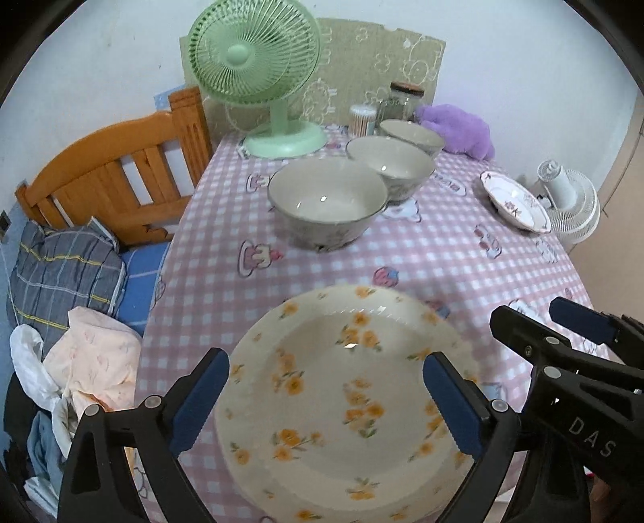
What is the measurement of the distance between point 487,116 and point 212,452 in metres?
0.884

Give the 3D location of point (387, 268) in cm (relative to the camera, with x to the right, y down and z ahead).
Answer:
(7.2, -1.4, 27.7)

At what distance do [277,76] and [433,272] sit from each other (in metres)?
0.342

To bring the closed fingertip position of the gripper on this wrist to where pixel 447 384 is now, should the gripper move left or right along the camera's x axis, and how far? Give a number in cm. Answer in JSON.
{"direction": "right", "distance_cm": 5.0}

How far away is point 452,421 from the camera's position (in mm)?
75

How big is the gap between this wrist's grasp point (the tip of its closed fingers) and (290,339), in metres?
0.067

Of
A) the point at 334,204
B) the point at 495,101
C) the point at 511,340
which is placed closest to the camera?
the point at 511,340

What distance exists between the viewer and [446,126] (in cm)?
44.4

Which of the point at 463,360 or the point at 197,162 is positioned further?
the point at 197,162

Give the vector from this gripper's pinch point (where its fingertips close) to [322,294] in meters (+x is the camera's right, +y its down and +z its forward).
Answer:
(-0.001, -0.023, 0.077)

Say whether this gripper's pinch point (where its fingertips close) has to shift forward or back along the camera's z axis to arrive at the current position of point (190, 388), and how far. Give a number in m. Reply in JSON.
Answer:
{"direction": "back", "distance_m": 0.057}

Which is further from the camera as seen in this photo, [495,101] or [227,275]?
[495,101]

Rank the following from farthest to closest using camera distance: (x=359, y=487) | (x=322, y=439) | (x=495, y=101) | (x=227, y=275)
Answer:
(x=495, y=101), (x=227, y=275), (x=322, y=439), (x=359, y=487)

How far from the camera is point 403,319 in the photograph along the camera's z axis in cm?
19.7

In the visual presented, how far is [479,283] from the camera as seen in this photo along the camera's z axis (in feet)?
0.893

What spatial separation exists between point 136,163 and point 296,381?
70.0cm

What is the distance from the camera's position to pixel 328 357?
201 mm

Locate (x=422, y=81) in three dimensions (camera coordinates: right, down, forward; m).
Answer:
(0.234, -0.479, 0.414)

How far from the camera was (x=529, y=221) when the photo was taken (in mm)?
358

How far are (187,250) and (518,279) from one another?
0.458 metres

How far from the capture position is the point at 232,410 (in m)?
0.152

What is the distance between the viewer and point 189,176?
22.30 inches

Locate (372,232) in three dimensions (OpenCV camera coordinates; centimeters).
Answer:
(6.1, -6.2, 30.9)

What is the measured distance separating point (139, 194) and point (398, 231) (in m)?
0.750

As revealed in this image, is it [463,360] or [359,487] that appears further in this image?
[463,360]

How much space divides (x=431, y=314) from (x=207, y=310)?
21.8 centimetres

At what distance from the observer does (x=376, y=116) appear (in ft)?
1.381
